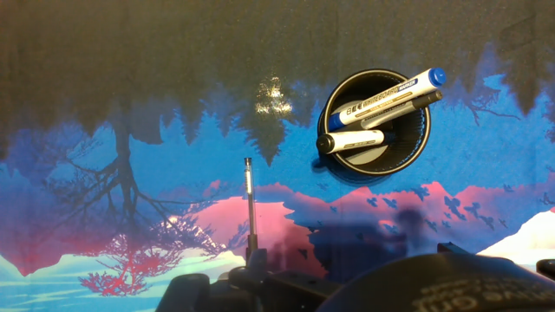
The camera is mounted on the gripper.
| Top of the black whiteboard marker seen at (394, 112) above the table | 12 centimeters |
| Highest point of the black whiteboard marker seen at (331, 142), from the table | 13 centimeters |
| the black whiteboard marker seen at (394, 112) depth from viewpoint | 34 centimeters |
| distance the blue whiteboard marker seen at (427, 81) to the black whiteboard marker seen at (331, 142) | 9 centimeters |
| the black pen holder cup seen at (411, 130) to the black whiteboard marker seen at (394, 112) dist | 3 centimeters |
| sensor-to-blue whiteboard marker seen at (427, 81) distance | 30 centimeters |
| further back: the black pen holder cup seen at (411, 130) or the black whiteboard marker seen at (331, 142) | the black pen holder cup |
